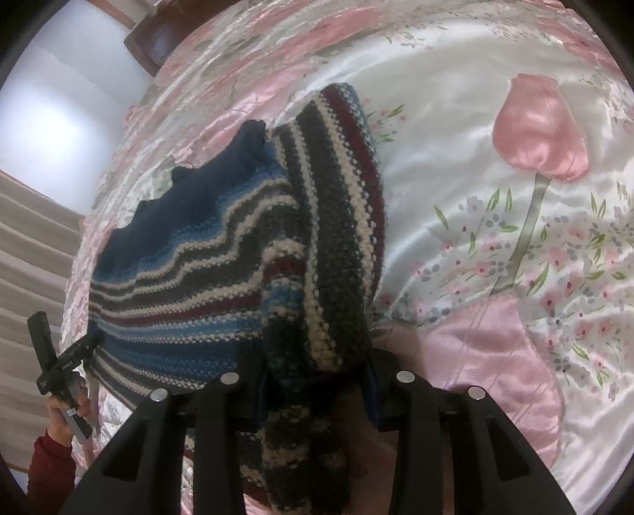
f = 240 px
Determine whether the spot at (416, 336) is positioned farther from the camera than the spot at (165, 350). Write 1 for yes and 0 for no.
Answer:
0
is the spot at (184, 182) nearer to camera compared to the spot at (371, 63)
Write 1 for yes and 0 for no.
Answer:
0
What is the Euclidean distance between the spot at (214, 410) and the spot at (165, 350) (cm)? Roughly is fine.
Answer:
14 cm
